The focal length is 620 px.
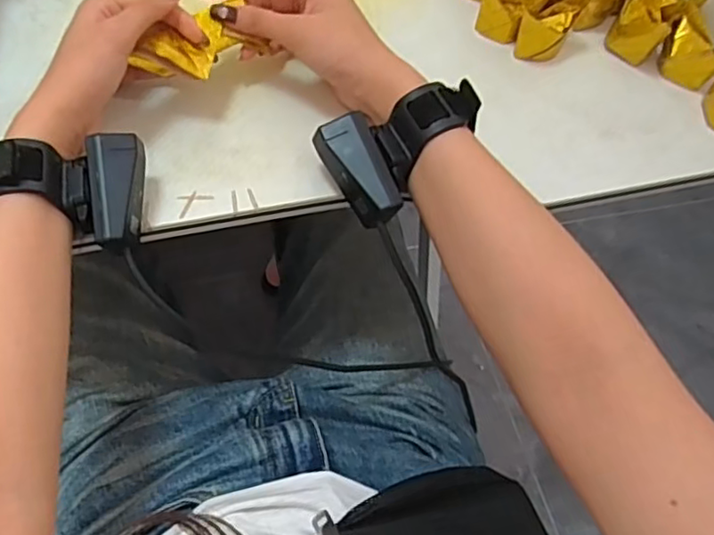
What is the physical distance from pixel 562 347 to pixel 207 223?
0.221 meters

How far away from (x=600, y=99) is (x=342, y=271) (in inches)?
11.20

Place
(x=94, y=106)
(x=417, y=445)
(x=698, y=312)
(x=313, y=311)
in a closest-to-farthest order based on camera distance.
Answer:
(x=94, y=106) < (x=417, y=445) < (x=313, y=311) < (x=698, y=312)

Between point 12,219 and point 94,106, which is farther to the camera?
point 94,106

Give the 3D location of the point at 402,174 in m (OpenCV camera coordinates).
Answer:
(0.028, -0.059, 0.406)

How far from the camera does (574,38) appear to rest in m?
0.525

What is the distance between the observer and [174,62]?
39.5 cm

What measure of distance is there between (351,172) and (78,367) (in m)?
0.303

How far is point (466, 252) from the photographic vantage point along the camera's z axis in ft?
1.191

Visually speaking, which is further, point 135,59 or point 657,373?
point 135,59

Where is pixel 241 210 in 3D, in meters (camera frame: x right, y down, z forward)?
(-0.076, -0.038, 0.402)

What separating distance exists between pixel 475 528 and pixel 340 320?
0.248 metres

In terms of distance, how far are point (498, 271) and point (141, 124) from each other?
260 mm

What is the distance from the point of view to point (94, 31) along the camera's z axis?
1.197ft

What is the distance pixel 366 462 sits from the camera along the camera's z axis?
451 mm

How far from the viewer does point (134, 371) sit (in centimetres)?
52.3

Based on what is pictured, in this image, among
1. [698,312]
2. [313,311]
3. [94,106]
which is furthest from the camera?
[698,312]

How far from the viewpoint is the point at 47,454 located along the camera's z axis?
293 mm

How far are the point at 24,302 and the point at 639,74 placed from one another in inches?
18.51

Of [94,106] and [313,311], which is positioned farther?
[313,311]

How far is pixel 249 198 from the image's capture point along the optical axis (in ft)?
1.332

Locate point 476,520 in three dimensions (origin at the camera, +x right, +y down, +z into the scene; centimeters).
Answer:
(7.2, 15.7, 40.5)

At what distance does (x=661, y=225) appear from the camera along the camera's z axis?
4.631 feet
